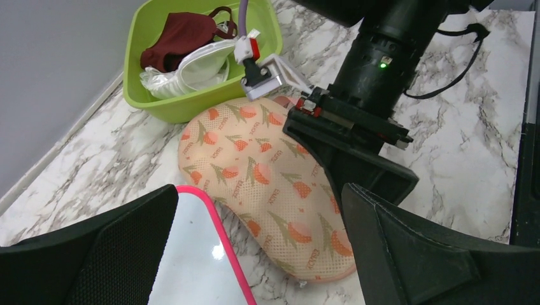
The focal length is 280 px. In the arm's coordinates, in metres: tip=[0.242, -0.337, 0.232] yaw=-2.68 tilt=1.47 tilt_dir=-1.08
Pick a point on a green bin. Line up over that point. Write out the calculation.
Green bin: at (175, 110)
Where the gripper would land: (301, 264)
Offset right in the picture: about -0.184 m
Offset up in the picture: about 0.239 m
Picture right, in the arm's axes = (cos(yaw), sin(yaw)) = (cos(-2.68), sin(-2.68)) = (-0.895, -0.445)
Picture up, in the arm's axes = (-sin(yaw), cos(yaw)) = (0.445, -0.895)
Move = offset right * picture right + offset up * picture up = -0.184 * (-0.895, -0.445) + 0.239 * (0.445, -0.895) = (0.271, -0.132) m
Goal = tip + move = (0.242, -0.337) + (0.271, -0.132) = (0.513, -0.469) m
Length of the move = sqrt(0.271^2 + (-0.132)^2) = 0.301 m
Lined up before the move (within 0.02 m)? 0.301 >= 0.02, so no
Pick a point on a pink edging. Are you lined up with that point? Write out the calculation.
Pink edging: at (184, 189)
Where the gripper would land: (301, 264)
Offset right in the picture: about -0.076 m
Offset up in the picture: about 0.034 m
Picture right, in the arm's axes = (cos(yaw), sin(yaw)) = (cos(-2.68), sin(-2.68)) = (-0.895, -0.445)
Picture up, in the arm's axes = (-sin(yaw), cos(yaw)) = (0.445, -0.895)
Move = offset right * picture right + offset up * picture up = -0.076 * (-0.895, -0.445) + 0.034 * (0.445, -0.895) = (0.083, 0.003) m
Goal = tip + move = (0.242, -0.337) + (0.083, 0.003) = (0.325, -0.334) m
Length of the move = sqrt(0.083^2 + 0.003^2) = 0.083 m
Lined up (within 0.02 m)? 0.083 >= 0.02, so no
